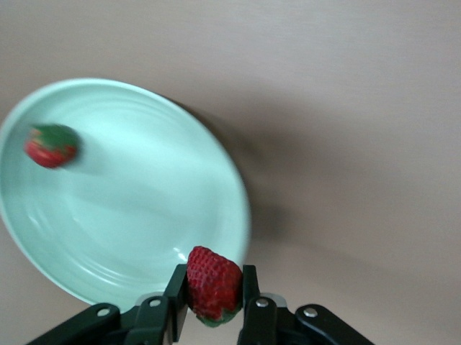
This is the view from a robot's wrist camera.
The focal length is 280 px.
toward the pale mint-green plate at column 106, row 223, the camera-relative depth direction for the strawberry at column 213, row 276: farther
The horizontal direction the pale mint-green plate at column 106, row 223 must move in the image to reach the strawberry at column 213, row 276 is right.
